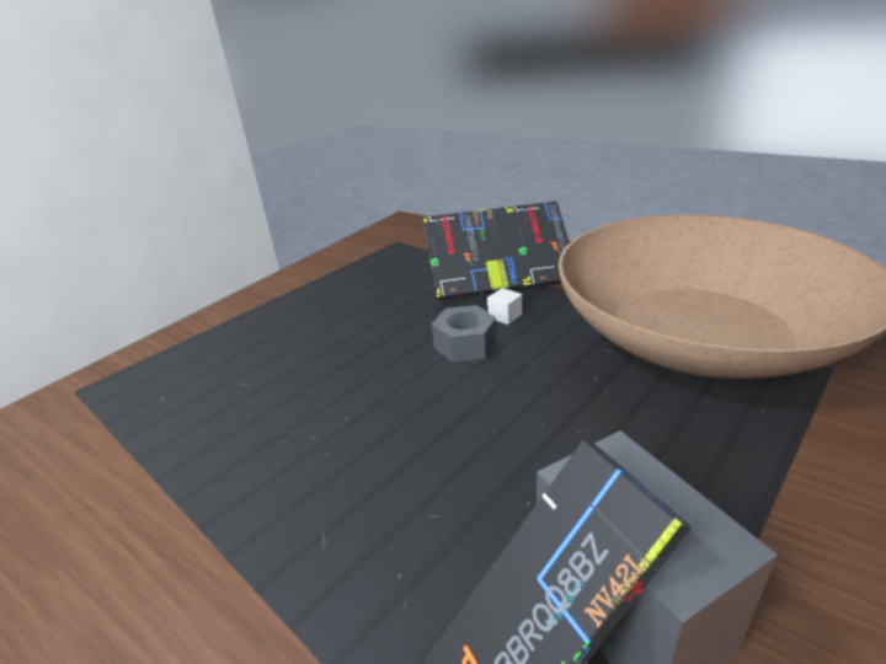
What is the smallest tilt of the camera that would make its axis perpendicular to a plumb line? 32°
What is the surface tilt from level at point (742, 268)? 42°
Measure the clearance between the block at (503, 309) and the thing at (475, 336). 18 mm
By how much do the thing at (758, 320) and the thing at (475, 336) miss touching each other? 49 mm
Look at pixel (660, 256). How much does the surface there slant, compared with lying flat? 44°
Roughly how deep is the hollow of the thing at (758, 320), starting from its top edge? 45 mm
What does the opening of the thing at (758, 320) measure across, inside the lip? 188 mm
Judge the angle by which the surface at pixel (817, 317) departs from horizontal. 39°
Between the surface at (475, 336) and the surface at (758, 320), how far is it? 195 mm
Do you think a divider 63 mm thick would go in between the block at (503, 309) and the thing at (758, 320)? no
